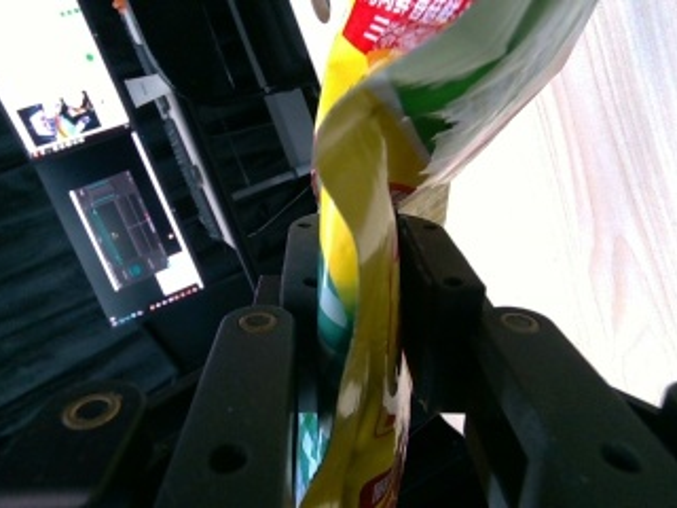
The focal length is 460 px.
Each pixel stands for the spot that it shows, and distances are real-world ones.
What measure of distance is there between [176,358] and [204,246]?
513 millimetres

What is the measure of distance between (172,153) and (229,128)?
26.4 centimetres

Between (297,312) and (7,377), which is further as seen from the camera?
(7,377)

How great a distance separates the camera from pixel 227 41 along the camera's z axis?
3.921 feet

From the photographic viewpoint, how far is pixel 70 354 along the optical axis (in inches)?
80.16

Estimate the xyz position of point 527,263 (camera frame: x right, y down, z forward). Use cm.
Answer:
(14.2, 0.7, 34.5)

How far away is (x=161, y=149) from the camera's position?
1.832m

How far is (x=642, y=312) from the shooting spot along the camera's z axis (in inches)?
10.57

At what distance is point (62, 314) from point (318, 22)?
1.993 m

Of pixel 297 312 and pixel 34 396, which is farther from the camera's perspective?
pixel 34 396

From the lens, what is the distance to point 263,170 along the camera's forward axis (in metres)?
1.980

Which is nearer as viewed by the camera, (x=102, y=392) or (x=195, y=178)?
(x=102, y=392)

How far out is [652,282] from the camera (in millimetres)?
253

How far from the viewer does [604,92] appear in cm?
23.4

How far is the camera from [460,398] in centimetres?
8.3

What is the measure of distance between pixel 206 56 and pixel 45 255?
1.323 m

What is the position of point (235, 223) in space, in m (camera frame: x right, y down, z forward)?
(-0.291, -0.087, 1.300)

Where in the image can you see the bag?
(383, 136)
